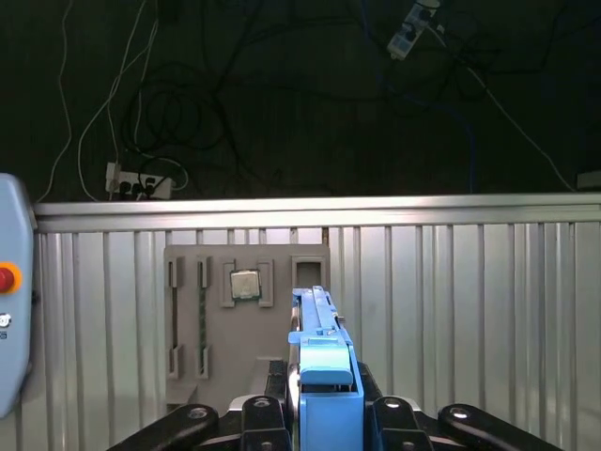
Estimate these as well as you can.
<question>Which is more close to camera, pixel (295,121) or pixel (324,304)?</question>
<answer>Pixel (324,304).</answer>
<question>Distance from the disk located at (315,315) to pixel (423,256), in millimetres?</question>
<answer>330 millimetres.</answer>
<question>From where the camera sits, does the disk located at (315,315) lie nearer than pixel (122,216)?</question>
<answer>Yep.</answer>
